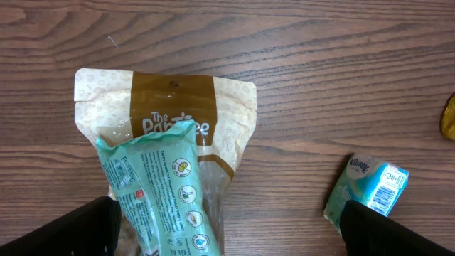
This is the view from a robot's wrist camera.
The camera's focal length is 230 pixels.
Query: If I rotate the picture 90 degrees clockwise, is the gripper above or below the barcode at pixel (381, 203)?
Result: Above
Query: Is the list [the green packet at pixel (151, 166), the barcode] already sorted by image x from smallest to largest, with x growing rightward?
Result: Yes
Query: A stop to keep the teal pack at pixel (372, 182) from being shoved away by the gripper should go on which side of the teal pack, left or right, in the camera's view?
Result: Right
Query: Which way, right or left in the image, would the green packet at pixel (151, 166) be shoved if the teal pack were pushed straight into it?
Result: Left
